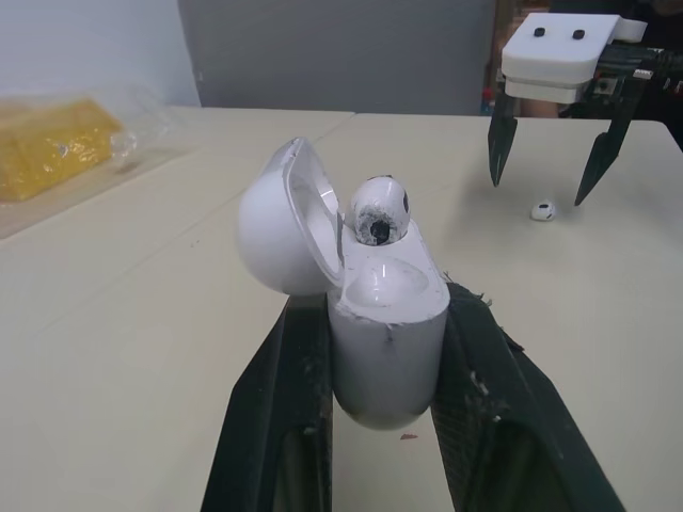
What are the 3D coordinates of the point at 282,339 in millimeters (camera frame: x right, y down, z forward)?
(-9, 13, 66)

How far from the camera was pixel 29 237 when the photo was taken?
0.362 meters

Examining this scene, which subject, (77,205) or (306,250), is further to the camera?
(77,205)

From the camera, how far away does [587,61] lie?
0.210 metres

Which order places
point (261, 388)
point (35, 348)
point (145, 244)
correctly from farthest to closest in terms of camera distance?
point (145, 244) > point (35, 348) > point (261, 388)

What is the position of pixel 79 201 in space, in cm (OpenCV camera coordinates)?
(-26.8, -5.7, 42.3)

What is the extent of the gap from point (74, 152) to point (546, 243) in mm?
506

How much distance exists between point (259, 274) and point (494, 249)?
0.251 metres

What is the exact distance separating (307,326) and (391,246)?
0.023 m

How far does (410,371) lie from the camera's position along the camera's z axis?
69 mm

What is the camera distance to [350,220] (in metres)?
0.082

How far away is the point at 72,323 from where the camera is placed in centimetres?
25.9

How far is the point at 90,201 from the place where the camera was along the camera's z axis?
0.421 m

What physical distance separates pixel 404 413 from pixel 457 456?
0.011 metres

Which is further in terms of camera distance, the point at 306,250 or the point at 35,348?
the point at 35,348

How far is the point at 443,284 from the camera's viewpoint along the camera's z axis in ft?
0.234

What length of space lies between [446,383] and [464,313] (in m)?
0.012

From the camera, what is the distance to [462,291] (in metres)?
0.076

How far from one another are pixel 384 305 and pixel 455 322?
1.3cm

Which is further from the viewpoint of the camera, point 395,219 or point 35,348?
point 35,348

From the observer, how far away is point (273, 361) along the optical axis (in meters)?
0.064

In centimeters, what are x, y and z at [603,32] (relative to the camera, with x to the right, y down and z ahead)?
(13.9, -11.9, 22.0)

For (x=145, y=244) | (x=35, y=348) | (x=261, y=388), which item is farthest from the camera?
(x=145, y=244)
